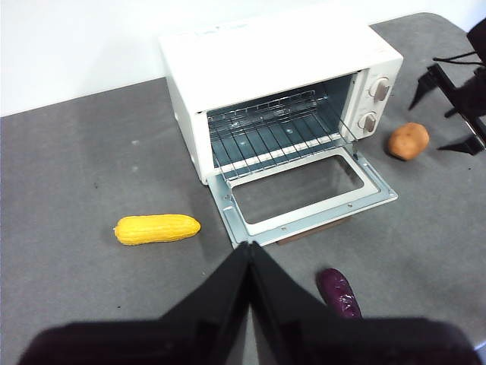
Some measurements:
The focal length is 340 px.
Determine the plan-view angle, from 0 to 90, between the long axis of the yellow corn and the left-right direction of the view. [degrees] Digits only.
8
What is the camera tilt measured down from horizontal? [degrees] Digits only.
53
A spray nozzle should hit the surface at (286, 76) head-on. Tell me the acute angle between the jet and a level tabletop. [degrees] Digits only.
89
